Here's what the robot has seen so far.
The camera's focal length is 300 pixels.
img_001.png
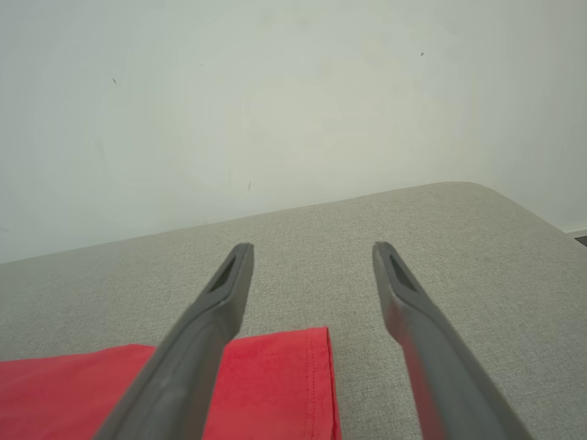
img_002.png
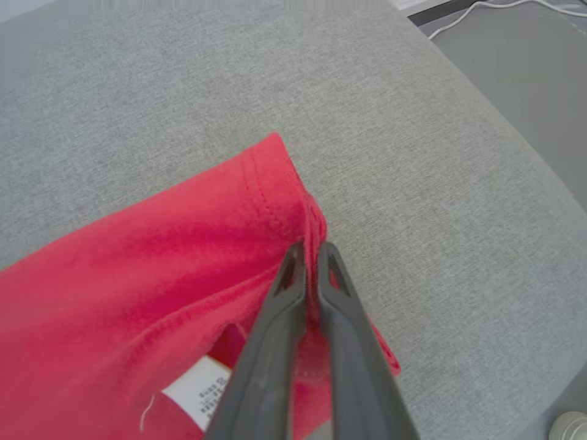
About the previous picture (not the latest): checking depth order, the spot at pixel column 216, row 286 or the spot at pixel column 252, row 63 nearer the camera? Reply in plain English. The spot at pixel column 216, row 286.
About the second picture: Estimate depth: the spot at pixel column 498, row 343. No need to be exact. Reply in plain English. Roughly 0.14 meters from the viewpoint.
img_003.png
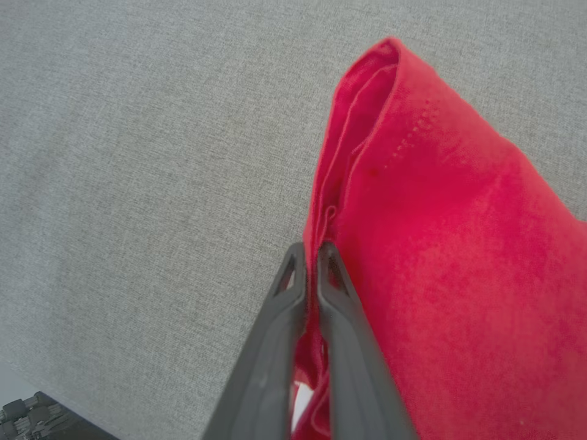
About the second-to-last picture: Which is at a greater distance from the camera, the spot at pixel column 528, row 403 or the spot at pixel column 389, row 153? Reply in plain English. The spot at pixel column 389, row 153 is more distant.
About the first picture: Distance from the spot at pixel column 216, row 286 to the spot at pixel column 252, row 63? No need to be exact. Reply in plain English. That's roughly 0.54 meters.
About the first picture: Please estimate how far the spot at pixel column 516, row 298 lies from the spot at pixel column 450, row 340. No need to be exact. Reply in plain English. The distance is about 0.26 meters.
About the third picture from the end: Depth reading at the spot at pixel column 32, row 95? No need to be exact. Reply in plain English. It's 0.56 meters away.
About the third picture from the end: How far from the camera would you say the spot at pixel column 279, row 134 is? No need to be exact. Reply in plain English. 0.59 meters from the camera.
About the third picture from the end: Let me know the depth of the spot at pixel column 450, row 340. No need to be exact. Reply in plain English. 0.07 meters from the camera.
